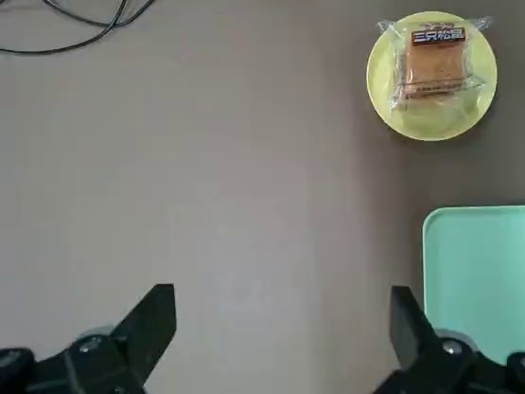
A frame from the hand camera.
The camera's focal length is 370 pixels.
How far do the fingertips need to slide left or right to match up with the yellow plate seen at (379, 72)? Right: 11 centimetres.
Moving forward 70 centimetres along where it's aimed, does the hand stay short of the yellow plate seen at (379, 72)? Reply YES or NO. NO.
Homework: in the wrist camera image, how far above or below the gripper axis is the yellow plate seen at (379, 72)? Up: 15 centimetres.
